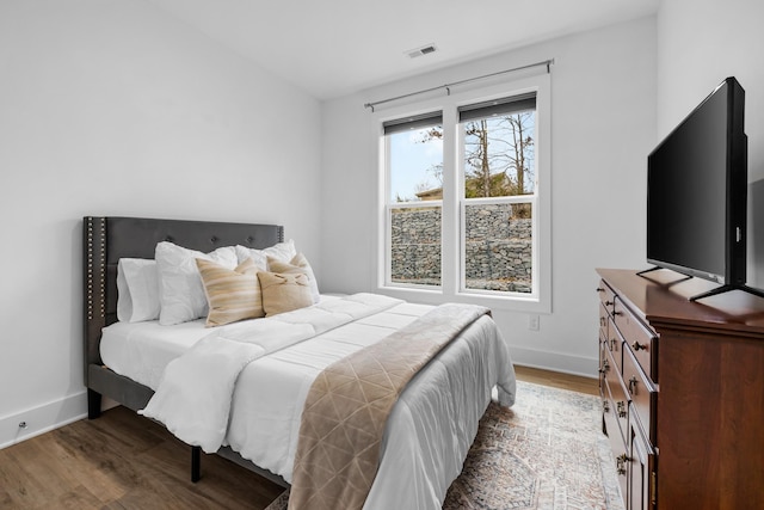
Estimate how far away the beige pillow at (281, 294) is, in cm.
237.5
